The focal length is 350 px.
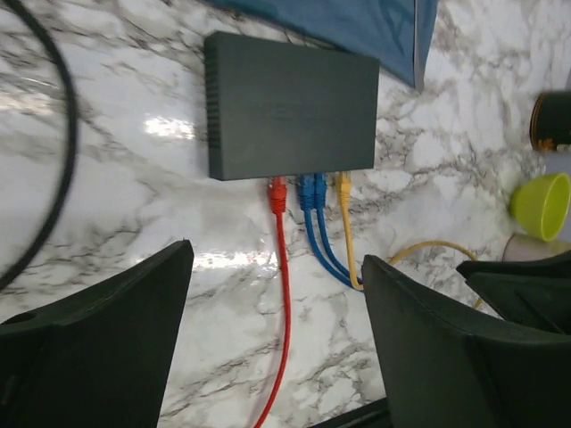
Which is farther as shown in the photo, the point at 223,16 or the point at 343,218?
the point at 343,218

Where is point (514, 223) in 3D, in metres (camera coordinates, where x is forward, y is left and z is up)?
(0.609, -0.398, -0.009)

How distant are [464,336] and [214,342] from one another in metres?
0.269

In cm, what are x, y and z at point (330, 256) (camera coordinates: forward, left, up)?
(35.1, -4.3, -3.8)

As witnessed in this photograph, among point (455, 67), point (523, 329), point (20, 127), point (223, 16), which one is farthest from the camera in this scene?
point (455, 67)

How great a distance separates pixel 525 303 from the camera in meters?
0.285

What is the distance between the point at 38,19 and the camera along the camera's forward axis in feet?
0.628

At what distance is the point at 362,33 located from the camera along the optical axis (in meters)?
0.303

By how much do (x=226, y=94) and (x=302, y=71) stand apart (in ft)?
0.226

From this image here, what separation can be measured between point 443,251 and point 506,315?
20.3 cm

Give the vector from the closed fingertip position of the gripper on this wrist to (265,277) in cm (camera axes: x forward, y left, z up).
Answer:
(16.8, 1.4, -3.5)

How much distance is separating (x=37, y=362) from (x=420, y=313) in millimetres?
79

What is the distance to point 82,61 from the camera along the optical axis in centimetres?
20.7

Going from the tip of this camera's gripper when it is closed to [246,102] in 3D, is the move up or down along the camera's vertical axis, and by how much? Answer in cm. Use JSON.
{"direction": "up", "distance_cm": 10.1}

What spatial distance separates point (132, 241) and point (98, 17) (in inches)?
5.57

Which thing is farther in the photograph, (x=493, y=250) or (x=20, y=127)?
(x=493, y=250)

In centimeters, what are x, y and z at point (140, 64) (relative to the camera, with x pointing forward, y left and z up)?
(22.5, 9.6, 10.0)

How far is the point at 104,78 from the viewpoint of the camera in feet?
0.706

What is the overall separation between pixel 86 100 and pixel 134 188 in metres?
0.061

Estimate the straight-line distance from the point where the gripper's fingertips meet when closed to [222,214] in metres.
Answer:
0.141

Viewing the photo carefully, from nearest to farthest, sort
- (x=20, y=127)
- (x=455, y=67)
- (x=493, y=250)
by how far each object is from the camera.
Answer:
1. (x=20, y=127)
2. (x=455, y=67)
3. (x=493, y=250)

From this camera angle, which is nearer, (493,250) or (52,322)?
(52,322)

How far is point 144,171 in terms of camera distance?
0.786ft

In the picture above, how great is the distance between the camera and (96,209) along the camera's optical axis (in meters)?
0.227

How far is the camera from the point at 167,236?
0.257 metres

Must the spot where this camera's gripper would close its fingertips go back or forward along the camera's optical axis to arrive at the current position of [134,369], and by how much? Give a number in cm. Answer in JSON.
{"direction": "back", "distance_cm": 5.3}

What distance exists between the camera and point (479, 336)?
0.061 metres
